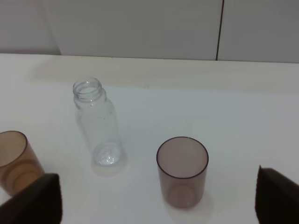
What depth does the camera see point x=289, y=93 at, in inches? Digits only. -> 22.6
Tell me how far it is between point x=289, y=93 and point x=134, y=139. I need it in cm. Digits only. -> 32.6
